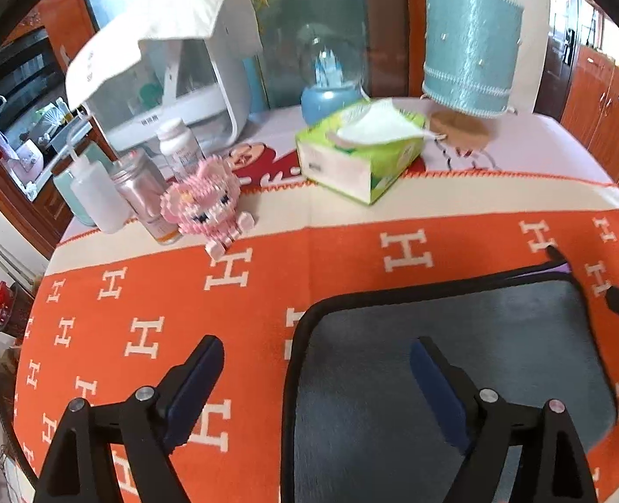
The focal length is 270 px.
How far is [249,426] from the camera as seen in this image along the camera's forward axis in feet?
0.554

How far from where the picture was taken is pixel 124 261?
0.968 feet

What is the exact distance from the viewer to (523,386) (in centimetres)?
13.6

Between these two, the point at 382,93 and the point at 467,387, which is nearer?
the point at 467,387

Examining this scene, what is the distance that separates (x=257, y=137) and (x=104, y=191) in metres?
0.259

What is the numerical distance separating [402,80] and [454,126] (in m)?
0.233

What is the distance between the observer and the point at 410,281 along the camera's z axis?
0.221m

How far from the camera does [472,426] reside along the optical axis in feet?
0.172

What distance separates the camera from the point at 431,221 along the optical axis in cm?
25.7

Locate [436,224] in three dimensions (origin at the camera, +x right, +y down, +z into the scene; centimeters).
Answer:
(13.0, -2.9, 25.4)

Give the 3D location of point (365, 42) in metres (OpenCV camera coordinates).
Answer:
(0.110, -0.429, 0.418)

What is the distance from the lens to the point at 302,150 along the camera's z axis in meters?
0.284

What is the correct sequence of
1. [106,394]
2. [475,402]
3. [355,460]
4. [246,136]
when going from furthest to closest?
1. [246,136]
2. [106,394]
3. [355,460]
4. [475,402]

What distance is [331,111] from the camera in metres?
0.343

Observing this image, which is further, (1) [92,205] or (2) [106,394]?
(1) [92,205]

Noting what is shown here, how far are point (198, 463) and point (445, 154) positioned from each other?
450mm

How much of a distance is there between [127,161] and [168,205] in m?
0.083

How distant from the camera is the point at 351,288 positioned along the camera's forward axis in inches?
8.91

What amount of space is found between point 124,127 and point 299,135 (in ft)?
0.996

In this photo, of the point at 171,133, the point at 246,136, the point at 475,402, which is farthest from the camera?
the point at 246,136

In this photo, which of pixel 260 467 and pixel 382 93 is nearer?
pixel 260 467

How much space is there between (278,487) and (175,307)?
19.1 centimetres

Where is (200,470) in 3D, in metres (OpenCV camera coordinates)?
(-0.088, 0.172, 0.146)
